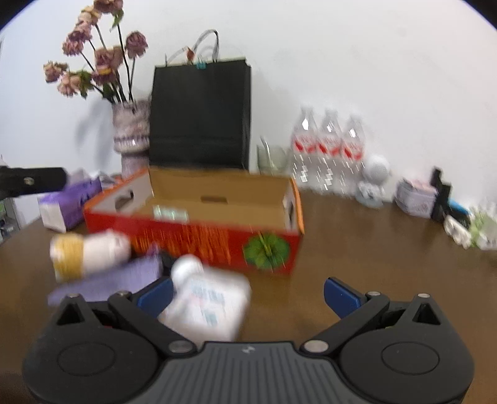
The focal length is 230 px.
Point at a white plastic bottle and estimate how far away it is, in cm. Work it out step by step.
Location: (303, 159)
Opposite edges: (291, 147), (316, 147)
Apparent size = 316 - 291 = 25 px
Physical size ~ 6.1 cm
Depth = focal length * physical size / apparent size = 230 * 6.1 / 25 = 56.1 cm
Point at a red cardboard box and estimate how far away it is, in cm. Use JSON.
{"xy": [256, 230], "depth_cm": 26.8}
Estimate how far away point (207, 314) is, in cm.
18.8
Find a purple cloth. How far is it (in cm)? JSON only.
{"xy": [132, 277], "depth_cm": 24.3}
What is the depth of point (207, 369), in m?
0.047
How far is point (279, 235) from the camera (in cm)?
26.8
